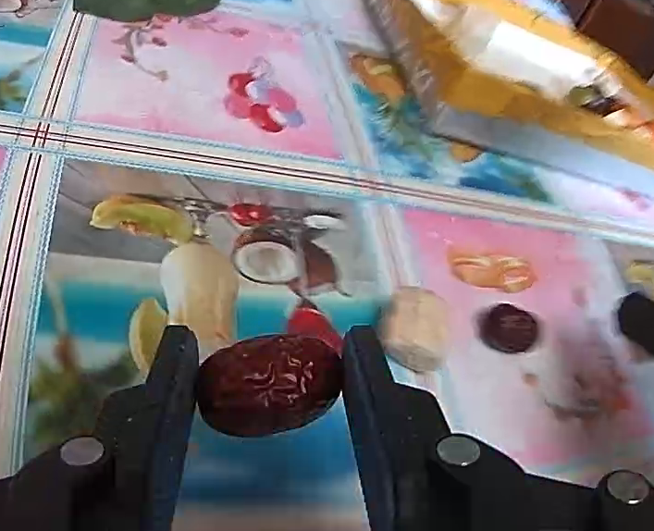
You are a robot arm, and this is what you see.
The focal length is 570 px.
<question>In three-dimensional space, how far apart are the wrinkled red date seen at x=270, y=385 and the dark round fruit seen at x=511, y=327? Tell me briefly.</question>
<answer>Just about 132 mm.</answer>
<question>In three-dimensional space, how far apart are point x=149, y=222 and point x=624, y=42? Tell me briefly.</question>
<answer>Just about 1592 mm.</answer>
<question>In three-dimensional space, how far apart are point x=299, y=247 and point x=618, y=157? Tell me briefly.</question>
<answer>Just about 253 mm.</answer>
